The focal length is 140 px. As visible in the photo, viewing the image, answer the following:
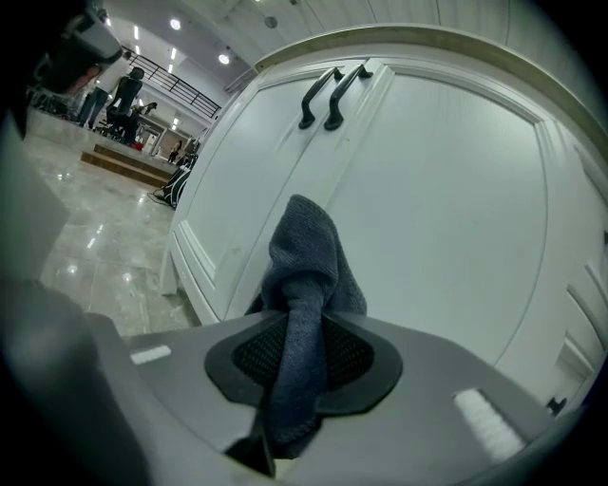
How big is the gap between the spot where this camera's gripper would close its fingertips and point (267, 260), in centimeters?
5.0

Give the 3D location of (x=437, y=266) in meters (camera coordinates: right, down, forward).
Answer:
(0.083, 0.017, 0.072)

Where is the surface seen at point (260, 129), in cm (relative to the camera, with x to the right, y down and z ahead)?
(-7.0, -16.5, 17.8)

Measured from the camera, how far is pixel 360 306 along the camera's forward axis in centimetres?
10.2

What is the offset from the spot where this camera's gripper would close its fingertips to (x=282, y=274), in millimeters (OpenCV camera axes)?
(-11, -27, -4)

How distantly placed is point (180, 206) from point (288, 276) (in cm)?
36.7

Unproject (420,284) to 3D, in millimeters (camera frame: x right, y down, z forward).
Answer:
(72, 29, 75)

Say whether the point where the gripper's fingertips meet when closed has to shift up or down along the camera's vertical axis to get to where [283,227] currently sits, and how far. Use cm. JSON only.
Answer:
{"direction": "up", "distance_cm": 6.2}

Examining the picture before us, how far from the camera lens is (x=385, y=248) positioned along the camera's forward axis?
0.089 meters

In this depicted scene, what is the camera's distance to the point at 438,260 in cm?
7.2

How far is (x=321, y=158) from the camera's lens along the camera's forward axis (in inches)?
4.69

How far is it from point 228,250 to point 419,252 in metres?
0.189

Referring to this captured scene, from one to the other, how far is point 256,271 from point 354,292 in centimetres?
9.2

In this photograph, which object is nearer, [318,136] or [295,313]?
[295,313]

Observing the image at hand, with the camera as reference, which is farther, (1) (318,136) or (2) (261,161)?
(2) (261,161)

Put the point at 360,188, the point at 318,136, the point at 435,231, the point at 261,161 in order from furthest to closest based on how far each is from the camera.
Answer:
the point at 261,161 → the point at 318,136 → the point at 360,188 → the point at 435,231

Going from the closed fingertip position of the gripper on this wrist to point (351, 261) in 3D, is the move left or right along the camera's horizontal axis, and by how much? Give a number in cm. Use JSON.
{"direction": "right", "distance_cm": 3.8}

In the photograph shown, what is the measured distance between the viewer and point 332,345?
0.082m

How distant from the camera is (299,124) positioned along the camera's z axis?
13.7 cm

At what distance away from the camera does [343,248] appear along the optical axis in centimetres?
10.2

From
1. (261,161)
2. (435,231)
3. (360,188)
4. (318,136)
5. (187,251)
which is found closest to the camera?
(435,231)

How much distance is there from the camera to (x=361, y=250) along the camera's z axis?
9.6cm

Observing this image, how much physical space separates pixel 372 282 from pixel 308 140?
0.144m

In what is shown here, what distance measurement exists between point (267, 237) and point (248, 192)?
70mm

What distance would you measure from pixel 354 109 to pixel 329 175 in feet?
0.275

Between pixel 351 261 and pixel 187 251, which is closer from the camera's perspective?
pixel 351 261

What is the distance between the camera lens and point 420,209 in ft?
0.267
